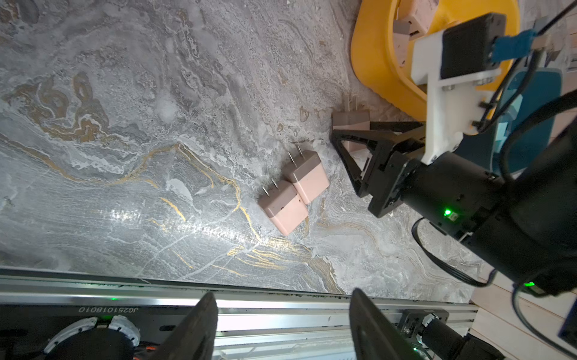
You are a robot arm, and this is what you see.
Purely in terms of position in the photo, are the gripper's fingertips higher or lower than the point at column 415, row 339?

higher

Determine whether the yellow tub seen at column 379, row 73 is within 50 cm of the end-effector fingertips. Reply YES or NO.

YES

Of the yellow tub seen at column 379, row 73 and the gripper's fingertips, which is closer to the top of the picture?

the yellow tub seen at column 379, row 73

